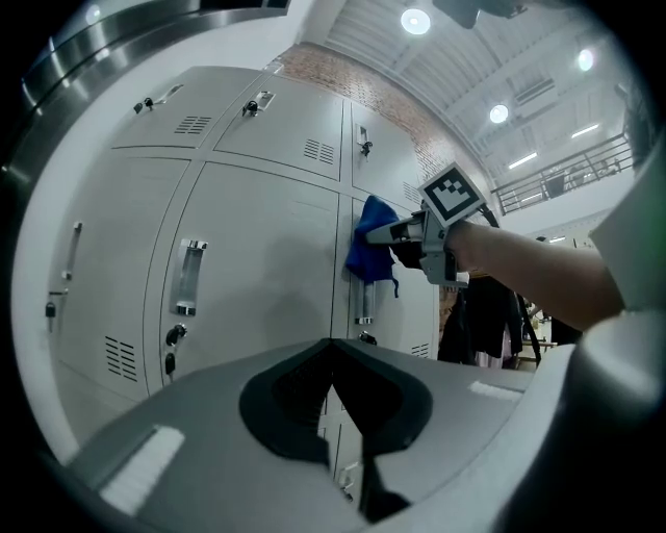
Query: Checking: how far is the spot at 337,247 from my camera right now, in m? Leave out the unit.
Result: 0.280
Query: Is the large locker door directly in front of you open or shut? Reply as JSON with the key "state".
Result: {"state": "shut"}
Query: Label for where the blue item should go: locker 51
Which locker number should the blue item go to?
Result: Locker 51
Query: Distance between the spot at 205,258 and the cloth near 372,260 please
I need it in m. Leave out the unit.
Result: 0.265
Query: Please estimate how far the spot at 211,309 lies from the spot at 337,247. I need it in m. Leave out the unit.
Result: 0.223
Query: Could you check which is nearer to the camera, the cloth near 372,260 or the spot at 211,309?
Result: spot at 211,309
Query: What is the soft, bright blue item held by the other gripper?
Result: A blue cloth
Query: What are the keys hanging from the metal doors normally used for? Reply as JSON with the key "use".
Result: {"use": "locking and unlocking the doors"}
